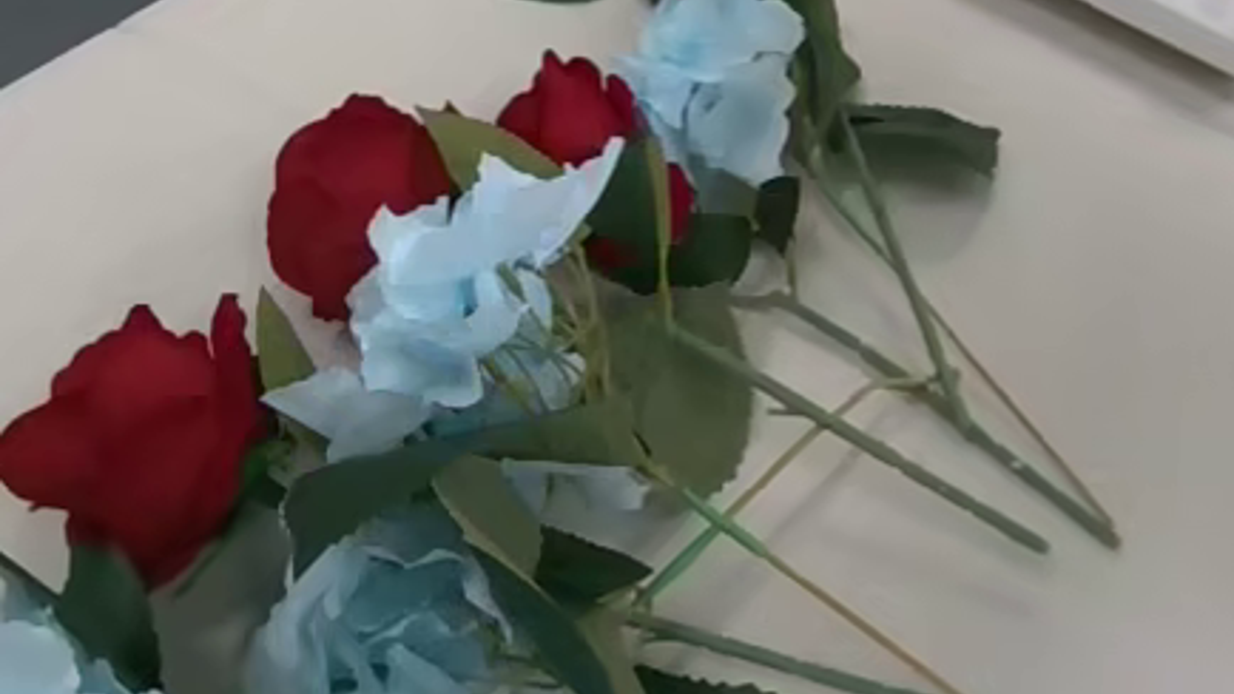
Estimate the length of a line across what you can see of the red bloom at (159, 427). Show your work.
True span ≈ 6.2 cm
Edge pixels: (81, 353), (235, 500)
Span in pixels = √((235 − 81)² + (500 − 353)²) = 213 px
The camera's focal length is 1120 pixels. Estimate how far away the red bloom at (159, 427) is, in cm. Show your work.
Distance from the camera = focal length × true span / span in pixels = 1120 × 6.2 / 213 = 32.6 cm
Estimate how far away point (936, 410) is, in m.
0.469
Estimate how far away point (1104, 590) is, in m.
0.430
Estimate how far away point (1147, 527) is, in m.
0.455
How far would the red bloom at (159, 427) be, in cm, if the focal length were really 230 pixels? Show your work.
Distance from the camera = focal length × true span / span in pixels = 230 × 6.2 / 213 = 6.7 cm
